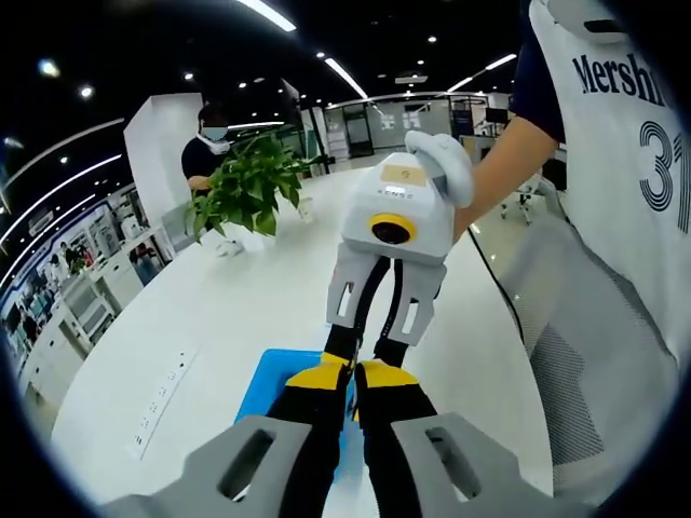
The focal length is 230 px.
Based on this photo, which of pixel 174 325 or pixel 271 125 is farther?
pixel 271 125

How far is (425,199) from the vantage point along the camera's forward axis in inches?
4.52

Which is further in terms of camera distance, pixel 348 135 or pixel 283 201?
pixel 348 135

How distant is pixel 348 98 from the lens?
5217 millimetres

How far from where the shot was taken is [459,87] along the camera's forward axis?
165.44 inches

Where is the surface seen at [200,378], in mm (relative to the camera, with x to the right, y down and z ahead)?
(-264, 208, 299)

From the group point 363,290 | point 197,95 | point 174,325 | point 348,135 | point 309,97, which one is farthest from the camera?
point 348,135

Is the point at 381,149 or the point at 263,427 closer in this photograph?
the point at 263,427

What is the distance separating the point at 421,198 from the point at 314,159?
1772 millimetres

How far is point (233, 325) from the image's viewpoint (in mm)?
412

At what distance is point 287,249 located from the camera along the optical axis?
0.666 m

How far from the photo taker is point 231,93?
10.070 feet

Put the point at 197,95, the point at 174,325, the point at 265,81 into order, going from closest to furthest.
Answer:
1. the point at 174,325
2. the point at 197,95
3. the point at 265,81

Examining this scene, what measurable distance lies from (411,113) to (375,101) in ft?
3.524

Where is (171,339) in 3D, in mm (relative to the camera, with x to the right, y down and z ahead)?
(-421, 187, 392)

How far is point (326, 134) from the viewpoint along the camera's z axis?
577.8 centimetres

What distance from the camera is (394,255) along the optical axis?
0.532ft

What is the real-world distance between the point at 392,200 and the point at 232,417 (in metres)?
0.341

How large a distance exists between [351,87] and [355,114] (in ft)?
3.162

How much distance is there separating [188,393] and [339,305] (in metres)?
0.349

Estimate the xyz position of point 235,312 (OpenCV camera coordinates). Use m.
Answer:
(-0.250, 0.115, 0.450)

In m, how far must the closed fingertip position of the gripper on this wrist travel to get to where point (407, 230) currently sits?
0.082

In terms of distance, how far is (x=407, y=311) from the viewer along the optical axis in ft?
0.513

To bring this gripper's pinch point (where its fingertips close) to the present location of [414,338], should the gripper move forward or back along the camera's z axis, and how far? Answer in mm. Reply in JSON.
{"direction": "forward", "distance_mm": 32}

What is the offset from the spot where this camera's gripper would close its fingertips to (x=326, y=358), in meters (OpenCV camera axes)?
(-0.020, 0.012, 0.038)

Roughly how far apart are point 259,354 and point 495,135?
581.4 cm

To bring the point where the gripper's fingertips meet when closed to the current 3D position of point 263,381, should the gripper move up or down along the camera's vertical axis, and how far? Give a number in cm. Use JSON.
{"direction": "down", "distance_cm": 10.2}
